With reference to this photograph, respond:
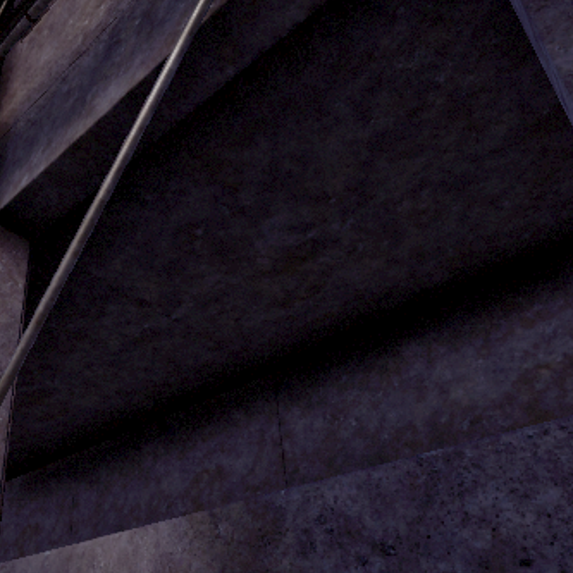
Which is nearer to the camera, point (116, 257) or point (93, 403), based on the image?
point (116, 257)

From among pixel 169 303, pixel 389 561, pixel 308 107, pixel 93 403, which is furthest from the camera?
pixel 93 403

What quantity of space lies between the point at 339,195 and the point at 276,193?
19.5 inches

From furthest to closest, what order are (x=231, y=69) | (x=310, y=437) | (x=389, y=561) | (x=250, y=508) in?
(x=310, y=437) → (x=231, y=69) → (x=250, y=508) → (x=389, y=561)

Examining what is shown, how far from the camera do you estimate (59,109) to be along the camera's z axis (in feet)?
11.3

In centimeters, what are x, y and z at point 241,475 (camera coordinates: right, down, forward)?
(-54, 230, 639)

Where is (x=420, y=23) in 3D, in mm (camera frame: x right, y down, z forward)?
(718, -1426, 3446)

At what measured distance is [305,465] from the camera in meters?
5.97

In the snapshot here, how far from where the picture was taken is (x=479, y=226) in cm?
498

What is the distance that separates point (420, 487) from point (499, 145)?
3.57 m

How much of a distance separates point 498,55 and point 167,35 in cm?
200

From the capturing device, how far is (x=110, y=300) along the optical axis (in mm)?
5146

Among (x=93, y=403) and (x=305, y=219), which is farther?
(x=93, y=403)

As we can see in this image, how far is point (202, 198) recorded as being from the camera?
4266 millimetres

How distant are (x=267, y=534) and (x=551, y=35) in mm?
1440

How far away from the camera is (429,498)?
1189 millimetres

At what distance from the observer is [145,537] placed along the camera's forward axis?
1.59 meters

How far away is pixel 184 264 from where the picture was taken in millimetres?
4859

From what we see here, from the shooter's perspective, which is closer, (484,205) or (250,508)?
(250,508)

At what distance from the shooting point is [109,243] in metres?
4.51

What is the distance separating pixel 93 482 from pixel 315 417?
4.00 meters

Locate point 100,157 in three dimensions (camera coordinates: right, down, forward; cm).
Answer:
(-108, -73, 322)

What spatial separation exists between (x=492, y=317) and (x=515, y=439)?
15.3 ft
